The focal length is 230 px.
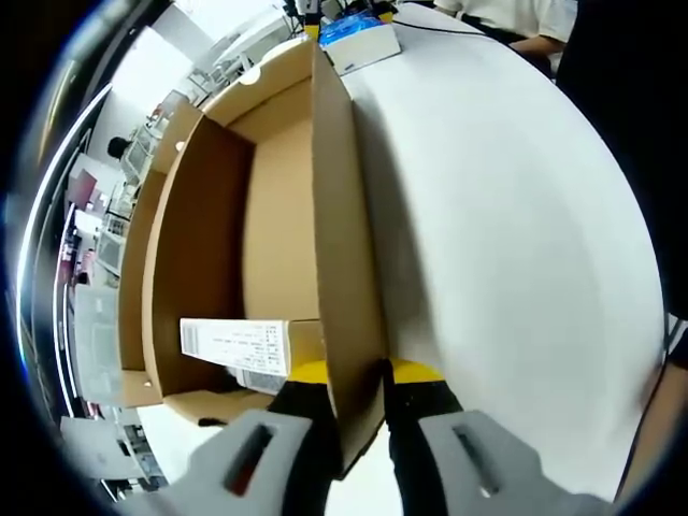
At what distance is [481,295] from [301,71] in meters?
0.26

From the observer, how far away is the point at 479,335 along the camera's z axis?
12.8 cm

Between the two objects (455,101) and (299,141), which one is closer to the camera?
(455,101)

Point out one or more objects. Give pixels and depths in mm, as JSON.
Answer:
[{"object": "round white table", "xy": [505, 237], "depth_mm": 134}, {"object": "white printed label", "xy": [233, 346], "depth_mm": 112}]

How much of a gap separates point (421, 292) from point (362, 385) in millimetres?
78

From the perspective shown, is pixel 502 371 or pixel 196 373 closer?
pixel 502 371

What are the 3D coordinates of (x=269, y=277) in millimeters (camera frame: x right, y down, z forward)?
(-79, 15, 192)

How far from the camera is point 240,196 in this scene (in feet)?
0.76

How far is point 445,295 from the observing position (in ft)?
0.47

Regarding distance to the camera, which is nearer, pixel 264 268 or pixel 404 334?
pixel 404 334

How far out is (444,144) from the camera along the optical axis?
0.16m

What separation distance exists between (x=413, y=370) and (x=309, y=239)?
0.13 m

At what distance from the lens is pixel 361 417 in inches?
3.15

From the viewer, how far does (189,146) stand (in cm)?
16.7

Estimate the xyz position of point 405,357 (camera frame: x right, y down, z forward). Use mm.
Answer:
(32, 65, 142)

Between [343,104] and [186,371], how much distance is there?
0.27 metres

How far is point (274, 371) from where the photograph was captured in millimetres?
100

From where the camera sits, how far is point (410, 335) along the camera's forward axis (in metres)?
0.14
